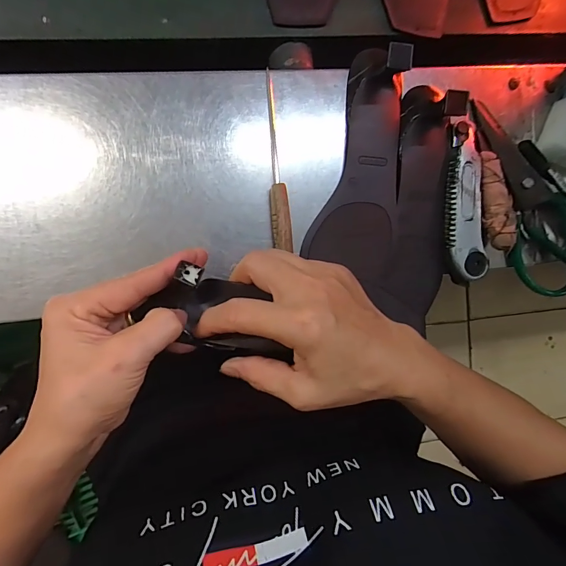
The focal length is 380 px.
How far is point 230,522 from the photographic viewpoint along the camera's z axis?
0.664 ft

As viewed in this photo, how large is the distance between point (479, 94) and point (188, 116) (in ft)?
0.92

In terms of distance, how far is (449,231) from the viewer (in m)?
0.36

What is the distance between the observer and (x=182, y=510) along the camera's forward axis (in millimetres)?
206

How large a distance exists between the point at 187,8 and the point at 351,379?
35.2 centimetres

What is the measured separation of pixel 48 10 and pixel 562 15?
507 mm

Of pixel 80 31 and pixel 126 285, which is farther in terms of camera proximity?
pixel 80 31

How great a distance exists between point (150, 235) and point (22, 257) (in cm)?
10.2

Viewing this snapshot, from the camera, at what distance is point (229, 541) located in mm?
195

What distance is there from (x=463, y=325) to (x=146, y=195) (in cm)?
127.3

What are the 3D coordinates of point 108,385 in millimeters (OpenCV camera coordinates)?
(-97, 57, 210)

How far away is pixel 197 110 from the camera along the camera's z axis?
32.7 cm

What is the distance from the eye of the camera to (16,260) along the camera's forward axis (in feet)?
1.02

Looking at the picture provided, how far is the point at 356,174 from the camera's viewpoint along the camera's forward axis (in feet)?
1.13

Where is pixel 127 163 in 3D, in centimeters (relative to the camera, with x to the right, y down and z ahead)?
(-13.1, -10.1, 31.9)

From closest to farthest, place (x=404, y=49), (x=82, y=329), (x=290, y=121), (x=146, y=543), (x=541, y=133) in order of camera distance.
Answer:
(x=146, y=543)
(x=82, y=329)
(x=404, y=49)
(x=290, y=121)
(x=541, y=133)

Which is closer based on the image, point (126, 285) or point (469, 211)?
point (126, 285)

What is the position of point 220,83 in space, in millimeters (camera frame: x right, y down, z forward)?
(-54, -175, 330)

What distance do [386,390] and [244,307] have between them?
10.5 centimetres

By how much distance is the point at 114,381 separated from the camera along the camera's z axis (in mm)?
212

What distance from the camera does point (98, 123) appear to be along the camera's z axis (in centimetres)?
31.3

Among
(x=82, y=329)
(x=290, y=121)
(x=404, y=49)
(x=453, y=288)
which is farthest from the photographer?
(x=453, y=288)
